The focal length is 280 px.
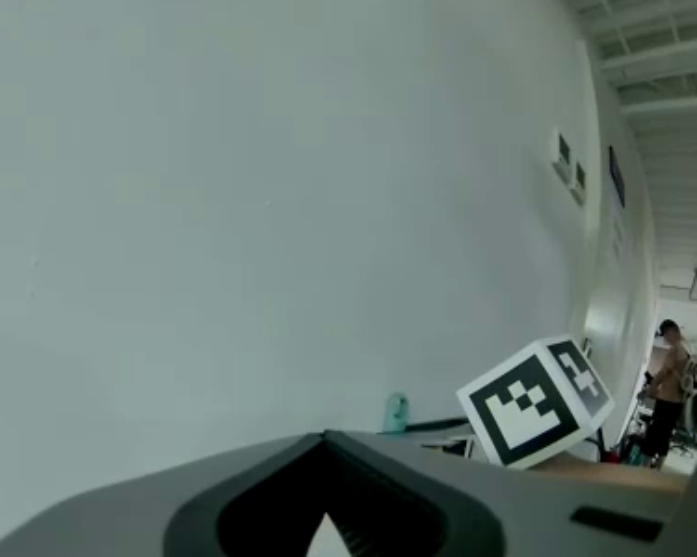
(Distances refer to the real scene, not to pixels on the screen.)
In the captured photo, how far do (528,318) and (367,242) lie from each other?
40.3 centimetres

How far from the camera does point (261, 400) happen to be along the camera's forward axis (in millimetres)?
229

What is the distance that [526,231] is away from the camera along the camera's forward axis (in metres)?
0.461

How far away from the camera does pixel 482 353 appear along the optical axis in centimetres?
40.4

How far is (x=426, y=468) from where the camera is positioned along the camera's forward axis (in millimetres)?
71

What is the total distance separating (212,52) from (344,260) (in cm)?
22.3

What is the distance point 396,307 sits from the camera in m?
0.303

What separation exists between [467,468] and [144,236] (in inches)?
9.14

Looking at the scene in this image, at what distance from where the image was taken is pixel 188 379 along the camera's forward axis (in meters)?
0.197

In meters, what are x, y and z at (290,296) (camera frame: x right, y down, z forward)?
(-0.050, 0.015, 0.239)

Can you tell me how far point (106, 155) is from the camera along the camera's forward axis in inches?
6.18

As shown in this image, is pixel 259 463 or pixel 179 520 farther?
pixel 259 463

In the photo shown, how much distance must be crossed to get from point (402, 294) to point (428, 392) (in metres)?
0.144

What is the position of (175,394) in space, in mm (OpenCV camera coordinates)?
(-139, 94, 192)

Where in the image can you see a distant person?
(673, 375)

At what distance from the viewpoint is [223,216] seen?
20.6 centimetres

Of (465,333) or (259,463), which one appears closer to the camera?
(259,463)

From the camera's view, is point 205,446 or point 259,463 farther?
point 205,446
